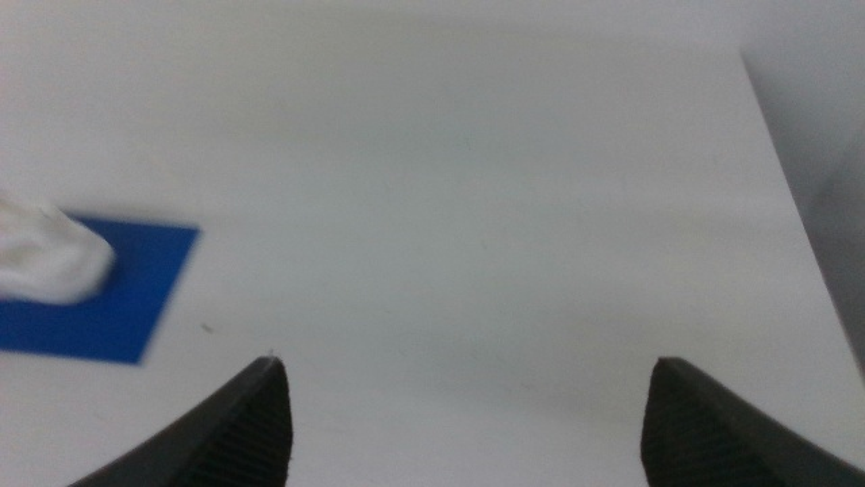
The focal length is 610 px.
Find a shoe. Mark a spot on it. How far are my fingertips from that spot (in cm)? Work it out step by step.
Where the fingertips would meet: at (461, 411), depth ≈ 11.9 cm
Shoe: at (49, 257), depth ≈ 35.0 cm
Ahead = object depth − fingertip depth = 35.0 − 11.9 = 23.1 cm
Right of the fingertips ≈ -22.1 cm
Down from the fingertips ≈ -2.6 cm
Straight-line distance = √(ahead² + right² + down²) = √(23.1² + (-22.1)² + (-2.6)²) = 32.1 cm
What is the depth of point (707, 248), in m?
0.415
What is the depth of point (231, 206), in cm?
42.4
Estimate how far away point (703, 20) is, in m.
0.569
